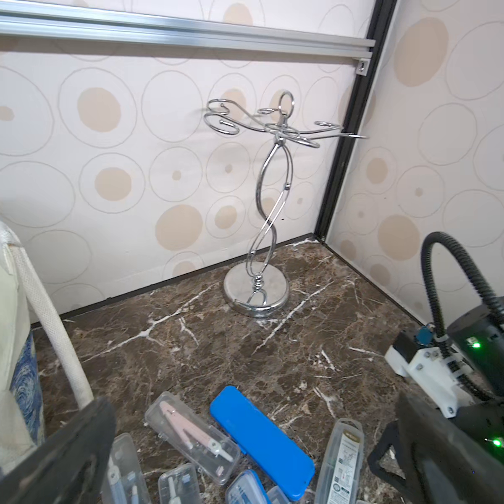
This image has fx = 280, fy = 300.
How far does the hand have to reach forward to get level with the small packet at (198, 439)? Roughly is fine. 17 cm.
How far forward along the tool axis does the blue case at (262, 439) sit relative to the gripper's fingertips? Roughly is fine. 17 cm.
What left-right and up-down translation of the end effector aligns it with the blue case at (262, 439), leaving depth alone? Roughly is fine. Right: 1 cm, down: 30 cm.
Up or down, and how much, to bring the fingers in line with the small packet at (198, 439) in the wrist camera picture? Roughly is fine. Down: 30 cm.
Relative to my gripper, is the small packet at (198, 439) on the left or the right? Left.
